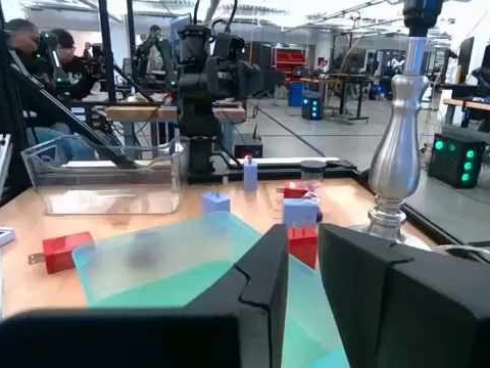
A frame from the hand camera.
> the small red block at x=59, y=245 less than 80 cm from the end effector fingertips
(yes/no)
yes
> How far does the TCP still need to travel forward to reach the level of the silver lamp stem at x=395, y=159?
27.5 cm
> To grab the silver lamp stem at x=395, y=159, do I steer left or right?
right
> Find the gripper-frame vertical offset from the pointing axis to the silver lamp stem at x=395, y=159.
down: 5.5 cm
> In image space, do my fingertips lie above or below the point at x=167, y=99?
below
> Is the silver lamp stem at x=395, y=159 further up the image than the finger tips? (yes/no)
yes
